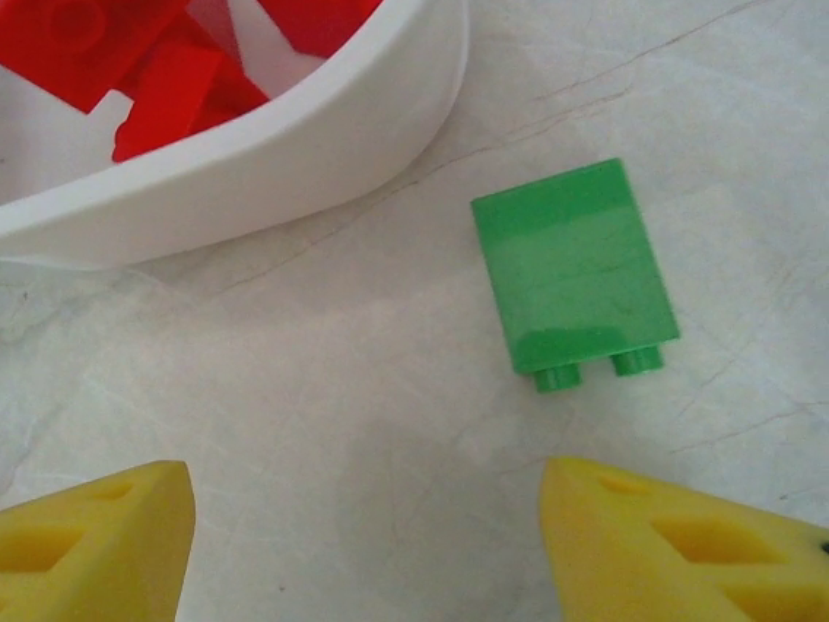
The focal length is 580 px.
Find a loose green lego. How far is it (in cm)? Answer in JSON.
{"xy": [574, 272], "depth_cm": 11.5}
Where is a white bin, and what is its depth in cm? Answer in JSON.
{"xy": [333, 140], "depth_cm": 9.7}
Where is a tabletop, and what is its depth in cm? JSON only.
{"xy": [260, 403], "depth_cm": 14.7}
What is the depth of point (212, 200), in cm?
10.8
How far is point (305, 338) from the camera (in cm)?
14.6
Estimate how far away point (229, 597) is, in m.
0.14
